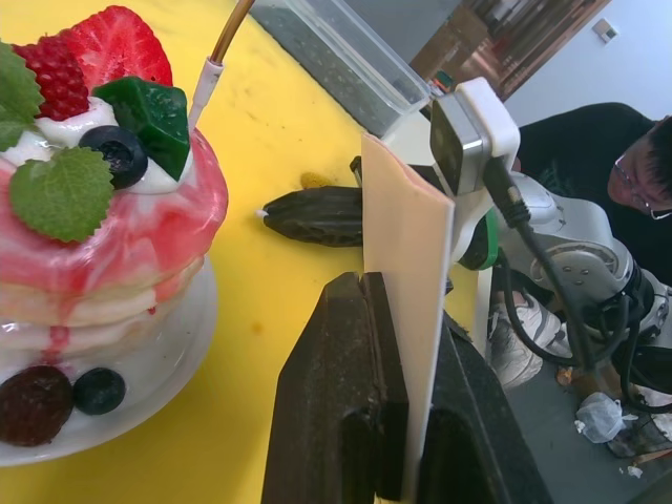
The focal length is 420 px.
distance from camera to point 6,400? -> Roughly 98 millimetres from the viewpoint.
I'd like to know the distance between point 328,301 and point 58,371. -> Close to 81 millimetres.
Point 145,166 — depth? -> 93 millimetres from the camera.
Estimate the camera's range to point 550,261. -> 189 millimetres or so.
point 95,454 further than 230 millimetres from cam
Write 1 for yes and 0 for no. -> 0
